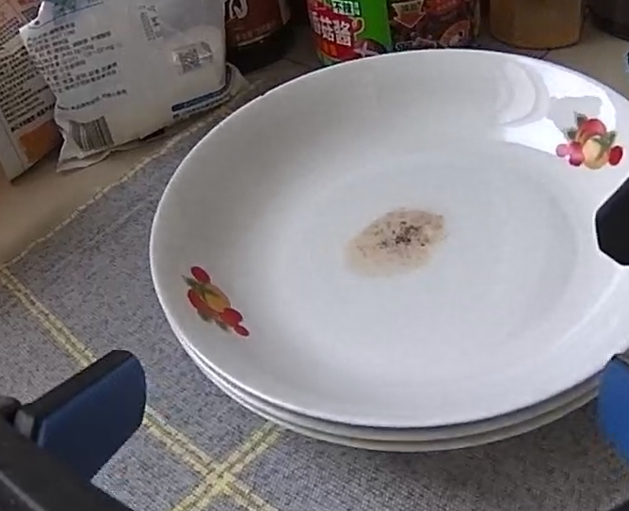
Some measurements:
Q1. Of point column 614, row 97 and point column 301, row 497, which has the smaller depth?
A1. point column 301, row 497

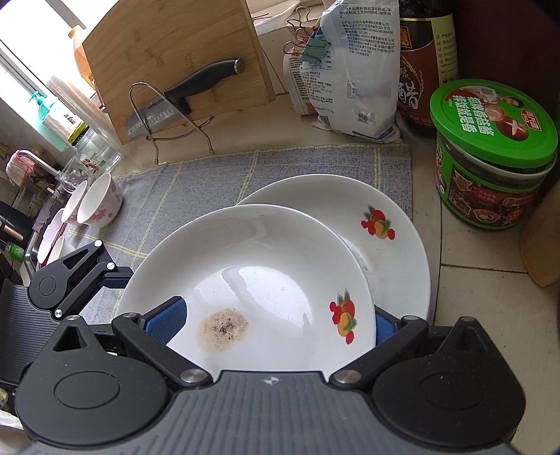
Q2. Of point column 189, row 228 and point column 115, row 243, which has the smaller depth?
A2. point column 189, row 228

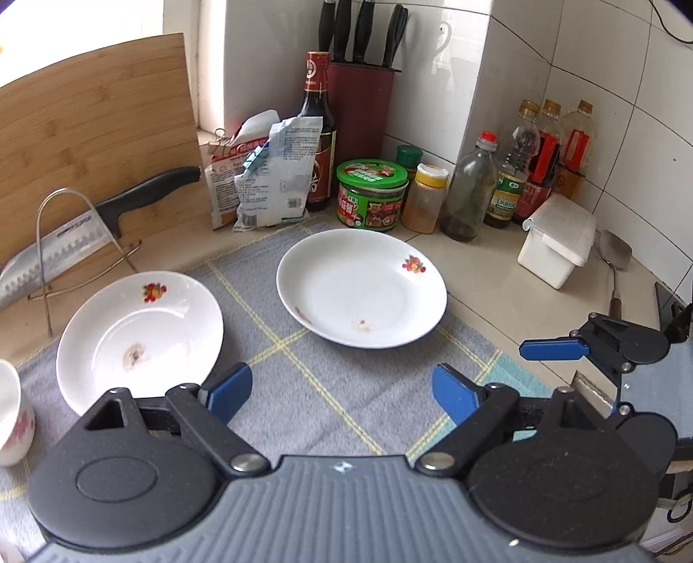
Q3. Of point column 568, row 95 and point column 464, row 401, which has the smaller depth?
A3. point column 464, row 401

